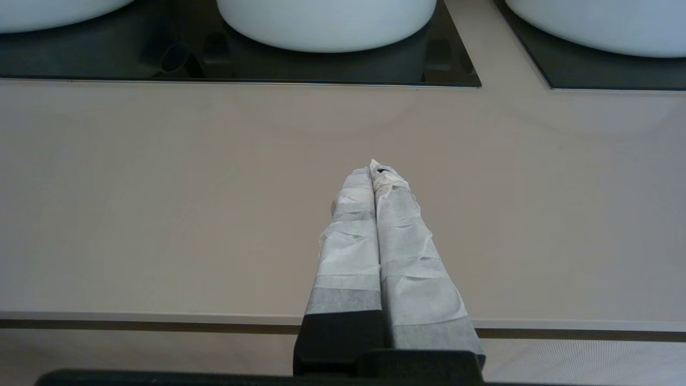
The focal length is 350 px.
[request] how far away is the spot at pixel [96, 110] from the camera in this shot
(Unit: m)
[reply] 0.377 m from the camera.
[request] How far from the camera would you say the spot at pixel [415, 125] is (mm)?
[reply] The spot at pixel [415, 125] sits about 361 mm away.
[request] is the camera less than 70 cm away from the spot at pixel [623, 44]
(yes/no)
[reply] yes
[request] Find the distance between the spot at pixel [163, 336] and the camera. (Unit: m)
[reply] 0.242 m or so.
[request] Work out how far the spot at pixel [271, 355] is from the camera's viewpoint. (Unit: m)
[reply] Depth: 0.245 m.
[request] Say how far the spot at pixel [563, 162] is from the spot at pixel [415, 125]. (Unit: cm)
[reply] Best guess: 14.6 cm.
